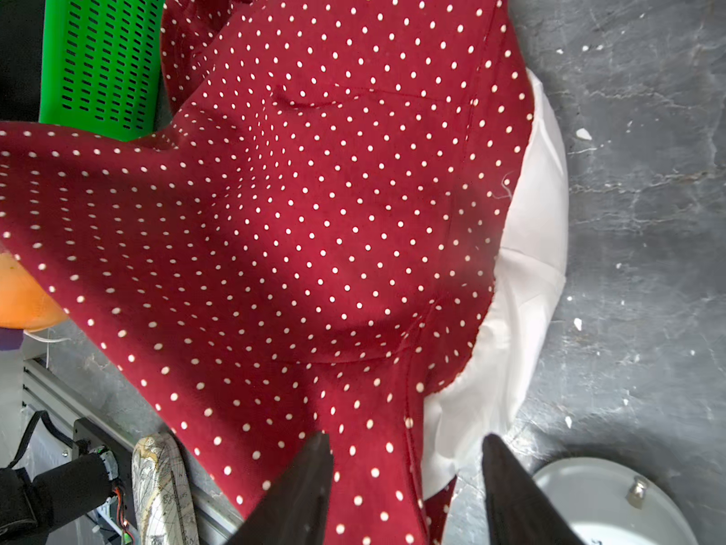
what's the forward distance to the red cloth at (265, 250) from the fingertips along the gripper's axis
Around 140 mm.
How far would the fingers have to move in a straight line to touch the green basket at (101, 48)?
Around 416 mm.
How far do I need to slide sideways to line up with the red cloth?
Left 105 mm.
